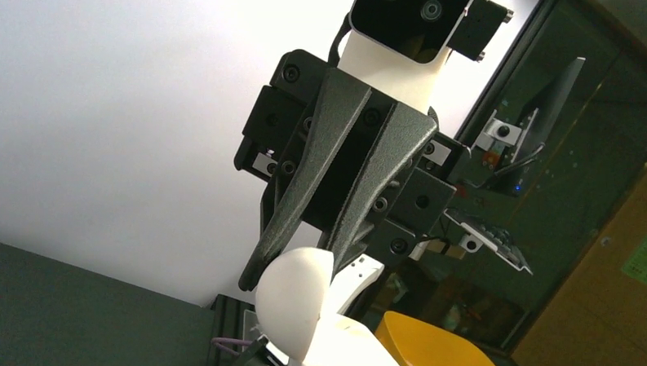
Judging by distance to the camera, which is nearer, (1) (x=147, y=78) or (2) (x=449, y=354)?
(1) (x=147, y=78)

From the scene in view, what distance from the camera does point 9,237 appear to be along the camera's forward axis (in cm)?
59.7

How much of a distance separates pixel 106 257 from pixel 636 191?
4.209m

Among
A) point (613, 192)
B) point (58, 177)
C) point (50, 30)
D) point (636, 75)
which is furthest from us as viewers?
point (613, 192)

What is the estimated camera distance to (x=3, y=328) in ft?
1.501

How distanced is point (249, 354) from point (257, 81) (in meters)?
0.423

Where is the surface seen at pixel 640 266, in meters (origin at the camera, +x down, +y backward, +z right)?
(0.725, -2.981, 2.768)

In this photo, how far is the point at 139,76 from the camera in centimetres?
57.2

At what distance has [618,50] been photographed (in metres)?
2.697

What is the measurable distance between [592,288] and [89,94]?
402.5cm

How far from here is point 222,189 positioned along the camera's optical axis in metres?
0.648

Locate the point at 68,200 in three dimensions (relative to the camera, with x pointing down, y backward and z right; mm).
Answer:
(29, -600, -428)

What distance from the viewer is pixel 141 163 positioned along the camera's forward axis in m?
0.607

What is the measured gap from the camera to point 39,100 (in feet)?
1.825

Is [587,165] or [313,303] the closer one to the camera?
[313,303]

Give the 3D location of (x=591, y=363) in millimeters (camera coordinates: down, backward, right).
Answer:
(1561, -2938, 2313)

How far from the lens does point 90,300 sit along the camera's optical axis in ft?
1.846

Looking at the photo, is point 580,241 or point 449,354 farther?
point 580,241

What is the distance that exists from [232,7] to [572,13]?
294.1 centimetres

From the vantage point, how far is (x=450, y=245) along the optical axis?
0.837m

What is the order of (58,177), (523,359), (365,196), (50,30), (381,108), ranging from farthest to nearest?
1. (523,359)
2. (58,177)
3. (50,30)
4. (381,108)
5. (365,196)

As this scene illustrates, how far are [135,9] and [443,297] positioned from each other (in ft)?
10.495

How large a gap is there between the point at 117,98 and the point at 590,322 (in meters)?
3.955
